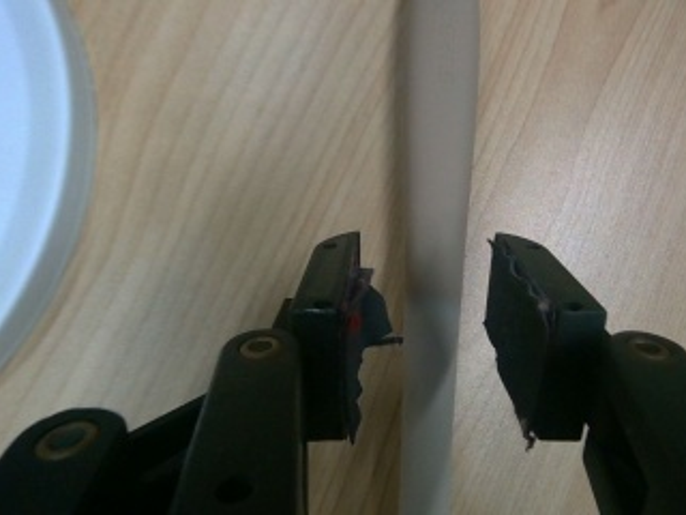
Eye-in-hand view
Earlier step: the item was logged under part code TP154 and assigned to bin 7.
I want the one farther from the camera, the point at <438, 162> or the surface at <320, 329>. Answer in a sentence. Checking the point at <438, 162> against the surface at <320, 329>, the farther from the camera turns out to be the point at <438, 162>.
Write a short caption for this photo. Open black gripper jaws on either side of a long pale object on a wood-grain surface.
Measure the surface at <320, 329> to the point at <438, 162>, straight line. Round it. Answer in a sentence. distance from the surface at <320, 329> to the point at <438, 162> is roughly 8 centimeters
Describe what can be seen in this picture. A black gripper with worn, ragged pads is open around a long, pale greyish object on a wood-grain surface, with part of a white rounded item at the left edge.
Could you estimate how far the surface at <627, 389> is from the camera? Round it. Answer in a sentence. From the viewpoint of this photo, the surface at <627, 389> is 6 centimeters away.
How far from the camera would you say the surface at <354, 35> is? Round it. Answer in a sentence. The surface at <354, 35> sits 16 centimeters from the camera.
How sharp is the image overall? Somewhat soft and slightly blurry.
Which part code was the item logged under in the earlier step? The item was logged under part code TP154.
